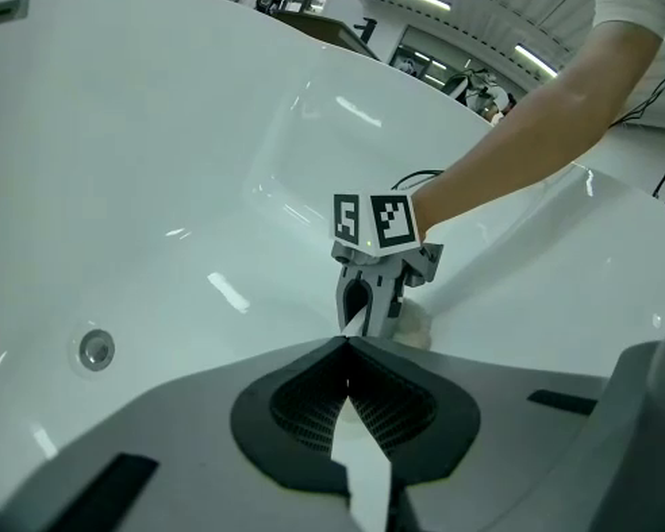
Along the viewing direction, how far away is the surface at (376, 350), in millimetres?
About 96 millimetres.
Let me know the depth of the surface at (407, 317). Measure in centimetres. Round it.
Maybe 26 centimetres.
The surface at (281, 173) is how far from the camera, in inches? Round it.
The depth is 22 inches.
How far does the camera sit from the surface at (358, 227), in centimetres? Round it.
Looks like 20 centimetres.
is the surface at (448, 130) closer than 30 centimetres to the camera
no
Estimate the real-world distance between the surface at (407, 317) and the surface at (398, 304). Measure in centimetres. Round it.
About 5 centimetres, straight-line.
